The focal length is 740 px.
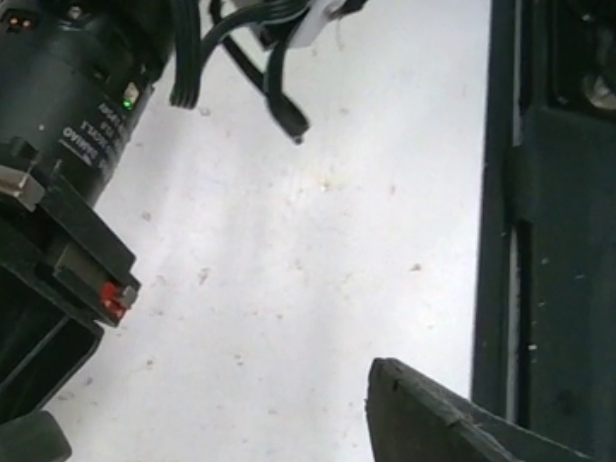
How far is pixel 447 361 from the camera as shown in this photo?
0.420m

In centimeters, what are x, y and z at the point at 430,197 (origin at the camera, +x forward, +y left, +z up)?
(46.5, -7.0, 1.9)

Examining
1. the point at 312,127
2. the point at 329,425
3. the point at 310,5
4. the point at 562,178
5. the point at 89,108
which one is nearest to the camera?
the point at 89,108

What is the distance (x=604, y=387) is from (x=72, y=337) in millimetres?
331

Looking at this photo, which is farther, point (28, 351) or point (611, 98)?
point (611, 98)

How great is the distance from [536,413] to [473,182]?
143 millimetres

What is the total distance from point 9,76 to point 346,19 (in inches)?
13.11

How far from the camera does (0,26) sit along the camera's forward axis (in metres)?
0.211

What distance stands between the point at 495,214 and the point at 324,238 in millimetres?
117

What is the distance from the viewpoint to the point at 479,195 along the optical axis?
0.480m

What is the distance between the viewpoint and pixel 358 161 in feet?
1.501

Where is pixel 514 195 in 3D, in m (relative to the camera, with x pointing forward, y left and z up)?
(0.490, -0.124, 0.021)

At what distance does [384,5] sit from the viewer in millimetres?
519

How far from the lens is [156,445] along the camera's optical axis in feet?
1.128

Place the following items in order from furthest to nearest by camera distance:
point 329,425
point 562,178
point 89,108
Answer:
1. point 562,178
2. point 329,425
3. point 89,108

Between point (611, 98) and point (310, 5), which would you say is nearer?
point (310, 5)

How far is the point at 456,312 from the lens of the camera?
0.437 meters

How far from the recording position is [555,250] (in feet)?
1.575

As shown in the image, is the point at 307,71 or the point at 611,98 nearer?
the point at 307,71

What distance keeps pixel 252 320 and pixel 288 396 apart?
4.3 centimetres

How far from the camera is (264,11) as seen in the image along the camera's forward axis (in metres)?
0.239

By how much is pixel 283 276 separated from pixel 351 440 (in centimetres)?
9.3

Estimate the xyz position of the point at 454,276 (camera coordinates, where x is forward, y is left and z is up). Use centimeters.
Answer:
(44.6, -8.2, -2.7)
